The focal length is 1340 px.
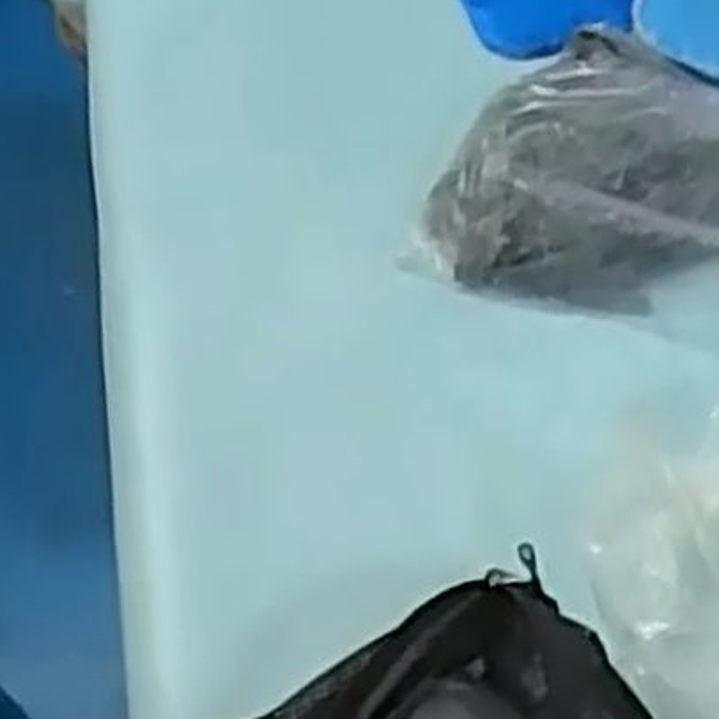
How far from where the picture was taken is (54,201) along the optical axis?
1843 mm

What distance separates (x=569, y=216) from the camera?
2.469 feet

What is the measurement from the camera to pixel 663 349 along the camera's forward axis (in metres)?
0.736

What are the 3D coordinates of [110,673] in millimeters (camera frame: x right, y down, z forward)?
(-259, 332, 1529)

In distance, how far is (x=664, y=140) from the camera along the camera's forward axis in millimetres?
768

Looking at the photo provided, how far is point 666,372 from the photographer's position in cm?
71.7

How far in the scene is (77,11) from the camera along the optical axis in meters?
1.463

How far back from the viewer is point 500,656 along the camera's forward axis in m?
0.629

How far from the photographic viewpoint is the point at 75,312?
1.757 metres

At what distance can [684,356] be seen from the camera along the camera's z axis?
72.7cm
